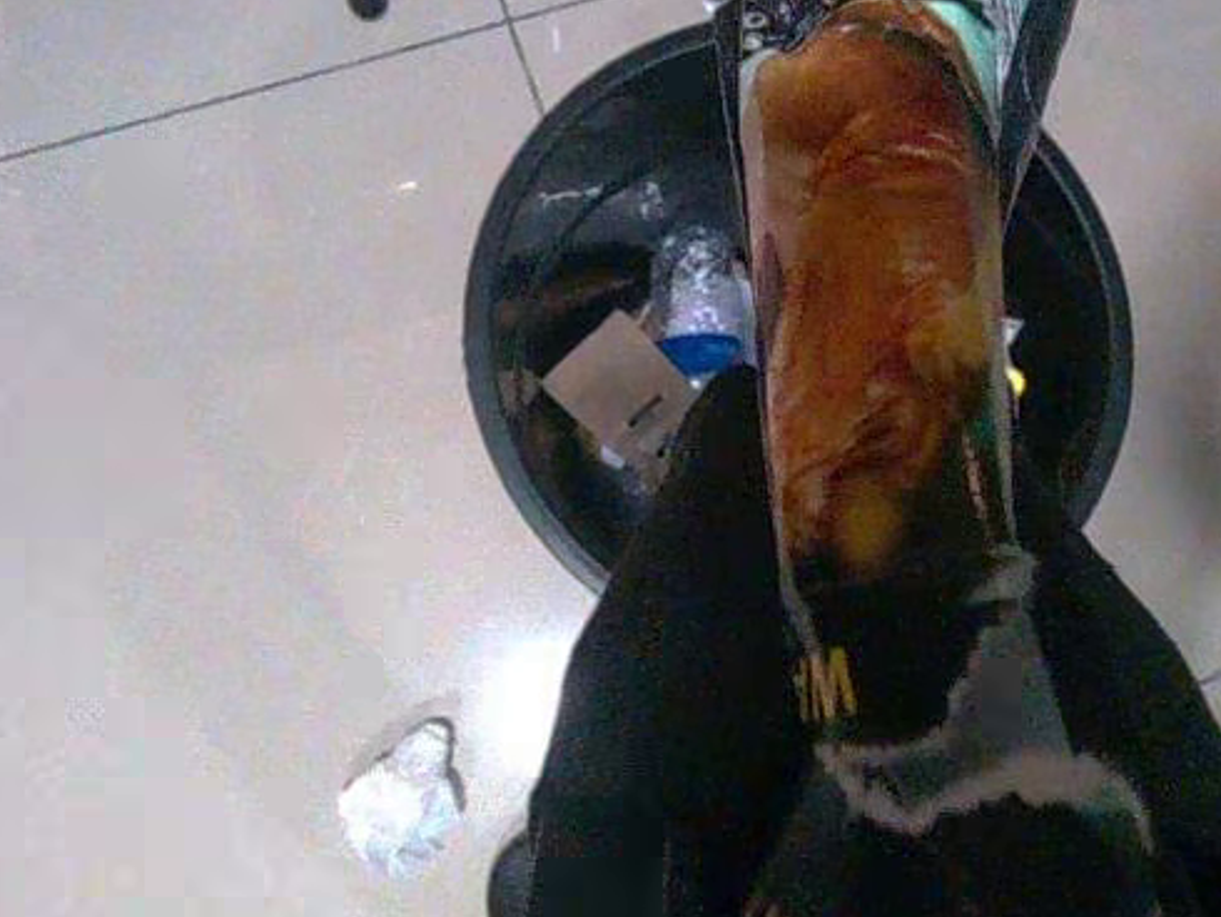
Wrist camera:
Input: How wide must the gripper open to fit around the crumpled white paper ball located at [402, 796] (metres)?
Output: 0.064 m
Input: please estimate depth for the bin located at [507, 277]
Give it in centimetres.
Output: 38.9 cm
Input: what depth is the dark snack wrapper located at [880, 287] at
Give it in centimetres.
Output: 6.0 cm
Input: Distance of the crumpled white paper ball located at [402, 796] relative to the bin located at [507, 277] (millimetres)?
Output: 315 mm
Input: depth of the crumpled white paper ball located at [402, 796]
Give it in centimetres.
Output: 53.4 cm
